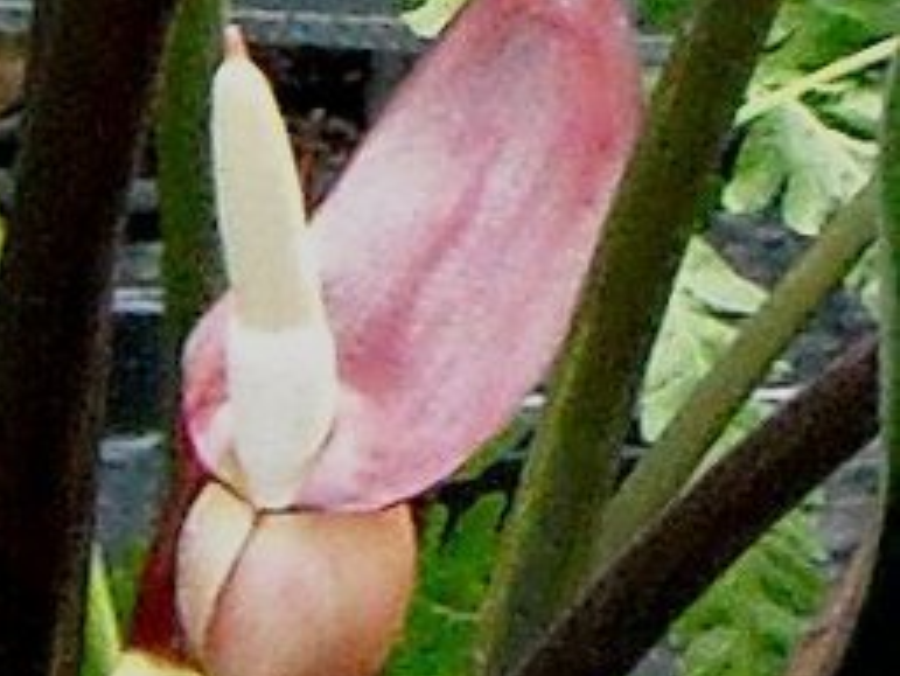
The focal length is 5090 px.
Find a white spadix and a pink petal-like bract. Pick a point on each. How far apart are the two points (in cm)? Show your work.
White spadix: at (267, 288), depth ≈ 60.7 cm
Pink petal-like bract: at (460, 236), depth ≈ 62.9 cm
Gap across the image ≈ 2.5 cm
Depth gap = 62.9 - 60.7 = 2.2 cm
Distance = √(gap across the image² + depth gap²) = √(2.5² + 2.2²) = 3.3 cm
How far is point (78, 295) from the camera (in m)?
0.60
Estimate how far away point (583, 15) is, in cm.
62.6
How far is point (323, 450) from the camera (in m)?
0.62
